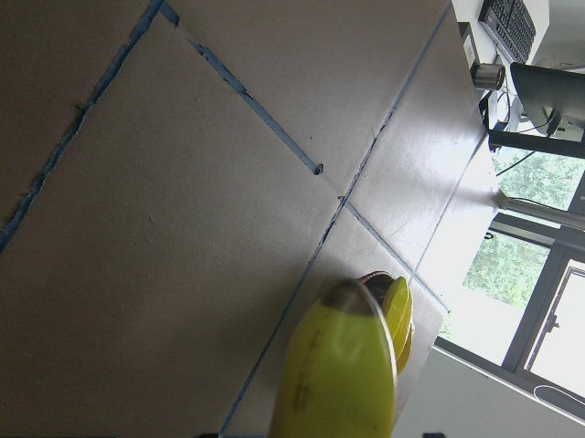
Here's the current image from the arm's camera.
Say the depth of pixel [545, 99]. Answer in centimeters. It's about 101.5 centimeters away.
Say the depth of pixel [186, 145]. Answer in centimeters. It's about 41.9 centimeters away.
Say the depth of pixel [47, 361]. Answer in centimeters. It's about 37.9 centimeters away.
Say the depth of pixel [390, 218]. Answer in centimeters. It's about 80.2 centimeters away.
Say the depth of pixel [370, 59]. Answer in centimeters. It's about 60.0 centimeters away.
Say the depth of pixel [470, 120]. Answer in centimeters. It's about 94.9 centimeters away.
